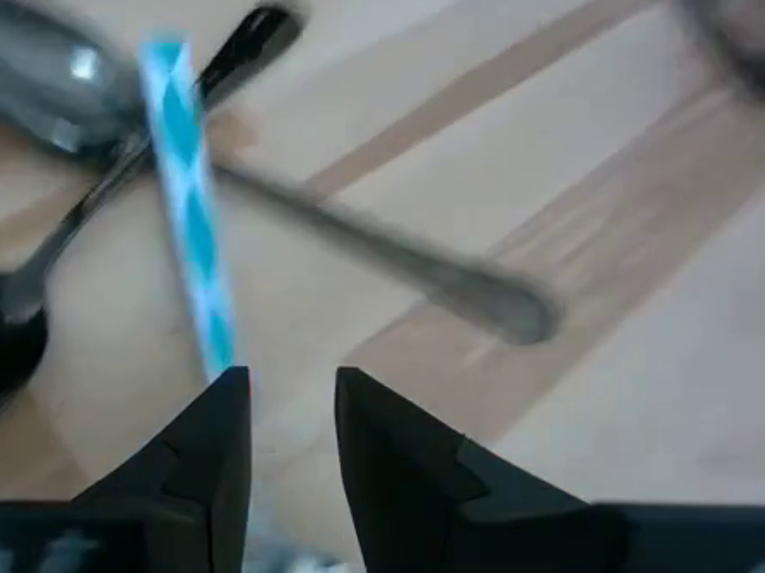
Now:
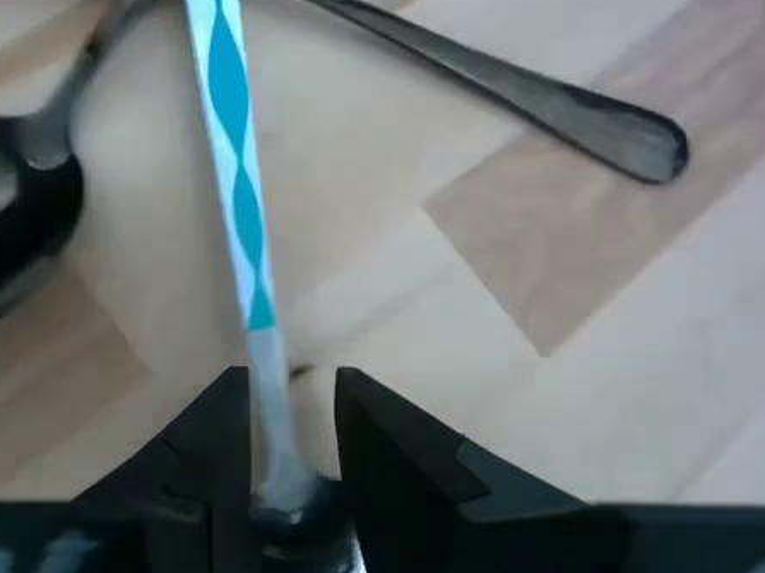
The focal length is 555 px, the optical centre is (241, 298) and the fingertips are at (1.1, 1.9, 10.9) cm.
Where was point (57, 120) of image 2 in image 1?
[34, 279]
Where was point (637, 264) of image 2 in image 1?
[515, 414]
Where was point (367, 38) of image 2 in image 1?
[301, 219]
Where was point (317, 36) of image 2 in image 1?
[263, 219]
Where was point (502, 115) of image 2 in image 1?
[405, 288]
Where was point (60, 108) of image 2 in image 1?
[37, 269]
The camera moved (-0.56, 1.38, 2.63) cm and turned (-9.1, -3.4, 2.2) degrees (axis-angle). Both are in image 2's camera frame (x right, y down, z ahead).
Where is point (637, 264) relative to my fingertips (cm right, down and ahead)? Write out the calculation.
Same point in image 1: (515, 414)
Lens distortion: small
Corrected for the turn = (515, 414) rotated by (9.1, 3.4, -2.2) degrees = (554, 315)
Shift in x = 554 - 637 = -83 px
Pixels from centre = 554 - 241 = 313 px
Depth = (focal length * move right - pixels from centre * move ahead) / shift = (555 * (-0.56) - 313 * 2.63) / (-83) = (-310.8 - 823.19) / (-83) = -1133.99 / (-83) = 13.7 cm
Right of the camera = (x - centre x) * depth / focal length = (637 - 241) * 13.7 / 555 = 9.8 cm
Down from the camera = (y - centre y) * depth / focal length = (264 - 298) * 13.7 / 555 = -0.8 cm
From the fingertips = (right, down, depth) - fingertips = (9.8, -0.8, 13.7) - (1.1, 1.9, 10.9) = (8.7, -2.7, 2.8) cm
Would closing now pinch that exact spot? no
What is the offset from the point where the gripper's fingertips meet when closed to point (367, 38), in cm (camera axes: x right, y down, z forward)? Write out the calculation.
Same point in image 1: (301, 219)
Lens distortion: small
Corrected for the turn = (301, 219) rotated by (9.1, 3.4, -2.2) degrees = (333, 122)
Shift in y = 122 - 38 = 84 px
Pixels from centre = 122 - 298 = -176 px
Depth = (focal length * move down - pixels from centre * move ahead) / shift = (555 * 1.38 - (-176) * 2.63) / 84 = (765.9 - (-462.88)) / 84 = 1228.78 / 84 = 14.6 cm
Right of the camera = (x - centre x) * depth / focal length = (367 - 241) * 14.6 / 555 = 3.3 cm
Down from the camera = (y - centre y) * depth / focal length = (38 - 298) * 14.6 / 555 = -6.8 cm
From the fingertips = (right, down, depth) - fingertips = (3.3, -6.8, 14.6) - (1.1, 1.9, 10.9) = (2.2, -8.7, 3.7) cm
Would closing now pinch that exact spot? no
